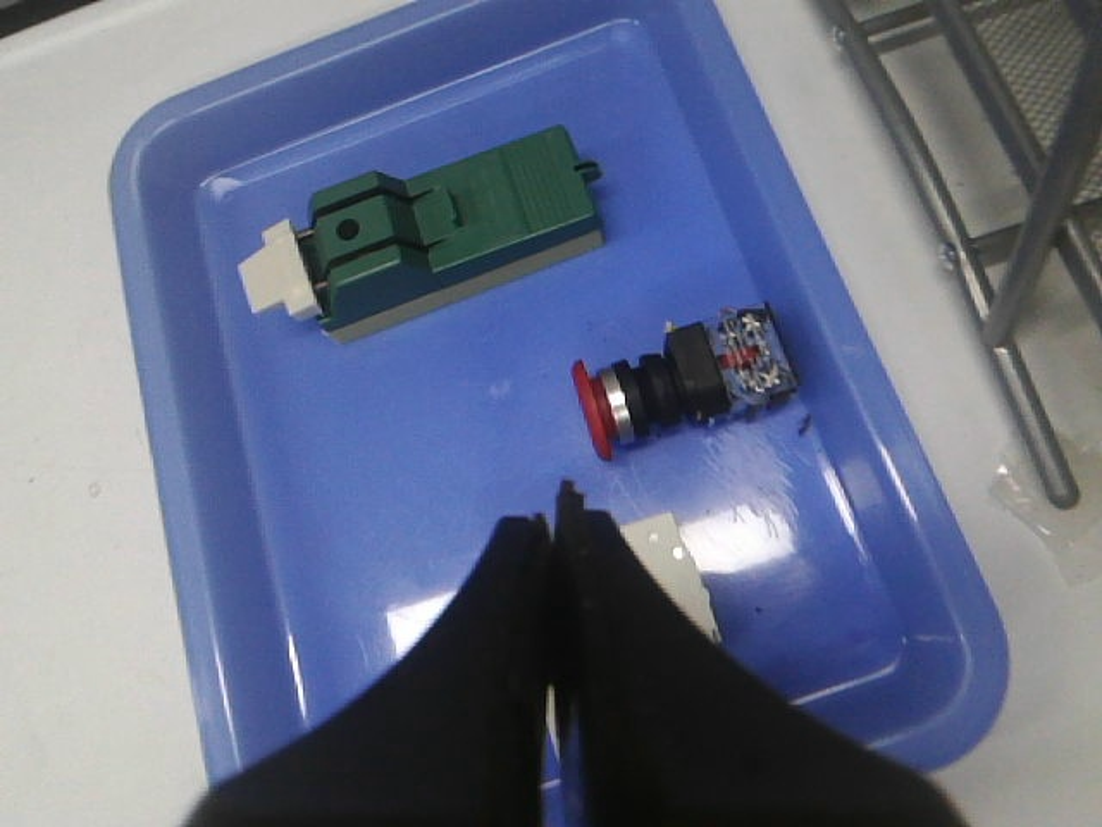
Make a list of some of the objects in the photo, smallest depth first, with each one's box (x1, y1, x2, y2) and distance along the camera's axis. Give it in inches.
1. green plastic device: [239, 126, 603, 341]; 12.2 in
2. blue plastic tray: [112, 0, 1007, 779]; 13.3 in

